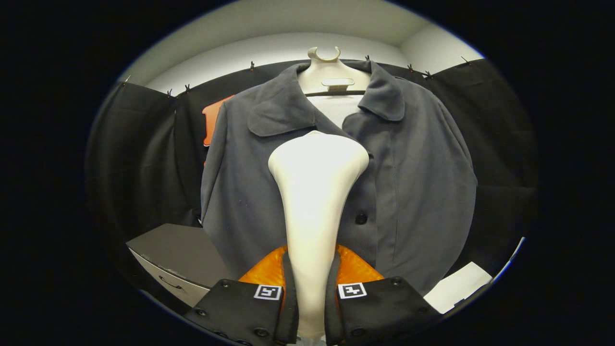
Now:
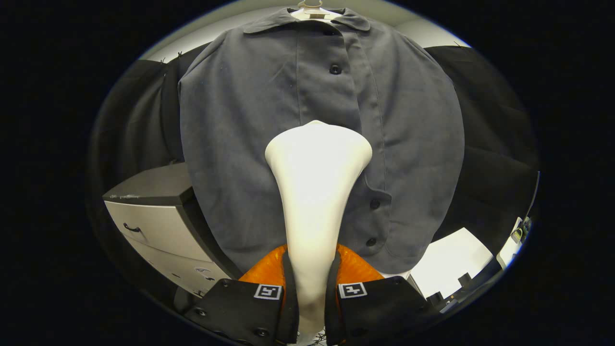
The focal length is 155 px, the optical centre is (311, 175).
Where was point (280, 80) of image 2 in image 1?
hidden
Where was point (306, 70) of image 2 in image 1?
hidden
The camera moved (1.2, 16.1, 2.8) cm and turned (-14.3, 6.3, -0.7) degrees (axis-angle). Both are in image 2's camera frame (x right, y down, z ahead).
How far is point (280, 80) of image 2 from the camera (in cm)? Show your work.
Same point in image 1: hidden, so can't triangulate
Estimated depth: about 16.2 cm
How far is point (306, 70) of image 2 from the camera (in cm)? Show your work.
Same point in image 1: hidden, so can't triangulate
Estimated depth: about 15.9 cm
